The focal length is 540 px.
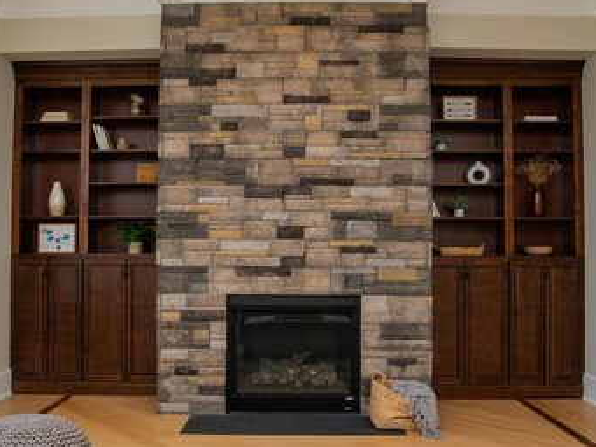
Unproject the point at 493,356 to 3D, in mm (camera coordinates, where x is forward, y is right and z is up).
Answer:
(4396, 1626, -1114)

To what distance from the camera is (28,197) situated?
15.8 ft

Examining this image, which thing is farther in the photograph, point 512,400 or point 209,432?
point 512,400

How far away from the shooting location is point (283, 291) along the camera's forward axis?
12.9ft

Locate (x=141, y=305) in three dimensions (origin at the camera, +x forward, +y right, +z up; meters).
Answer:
(4.45, -1.31, -0.69)

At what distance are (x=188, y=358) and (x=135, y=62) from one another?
251cm

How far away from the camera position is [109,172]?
4886 mm

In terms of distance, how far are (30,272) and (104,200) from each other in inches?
34.4

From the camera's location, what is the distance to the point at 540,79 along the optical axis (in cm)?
463

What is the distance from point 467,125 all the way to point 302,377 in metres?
2.65

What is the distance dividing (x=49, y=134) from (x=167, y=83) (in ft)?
4.99

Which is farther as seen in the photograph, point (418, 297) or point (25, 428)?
point (418, 297)

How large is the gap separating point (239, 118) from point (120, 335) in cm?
205

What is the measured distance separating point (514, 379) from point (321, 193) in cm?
225

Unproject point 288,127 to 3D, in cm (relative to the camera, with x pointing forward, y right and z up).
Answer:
(402, -7, 71)

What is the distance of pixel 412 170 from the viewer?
4016 millimetres

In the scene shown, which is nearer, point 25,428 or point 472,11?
point 25,428

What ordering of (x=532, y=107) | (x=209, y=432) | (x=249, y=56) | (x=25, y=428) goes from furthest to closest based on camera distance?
(x=532, y=107) → (x=249, y=56) → (x=209, y=432) → (x=25, y=428)

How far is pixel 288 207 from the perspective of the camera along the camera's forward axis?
3979 mm

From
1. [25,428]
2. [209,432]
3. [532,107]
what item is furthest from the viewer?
[532,107]

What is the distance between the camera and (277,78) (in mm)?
4057

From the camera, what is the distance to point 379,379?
12.5 feet

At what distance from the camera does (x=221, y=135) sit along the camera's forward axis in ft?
13.2
